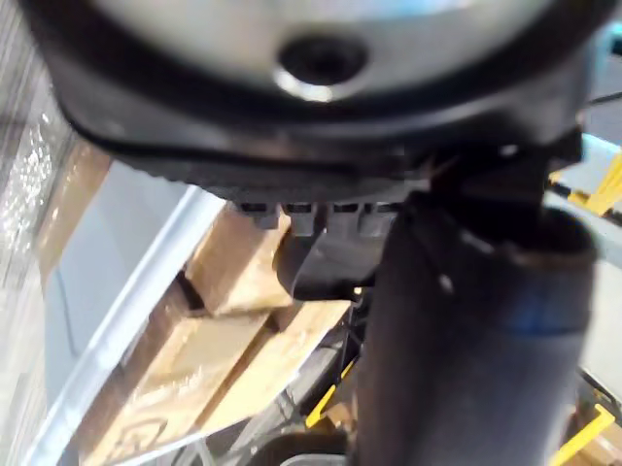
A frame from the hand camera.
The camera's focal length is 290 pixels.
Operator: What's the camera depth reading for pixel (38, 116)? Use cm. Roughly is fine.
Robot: 52 cm
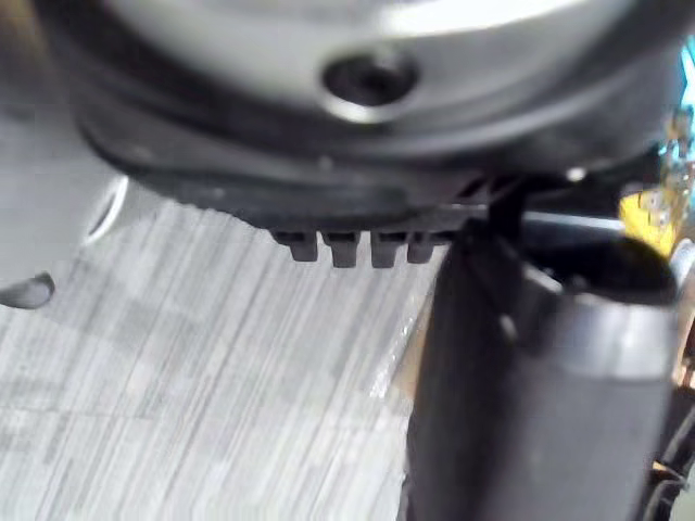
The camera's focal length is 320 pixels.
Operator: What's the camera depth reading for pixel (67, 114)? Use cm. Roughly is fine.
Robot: 14 cm
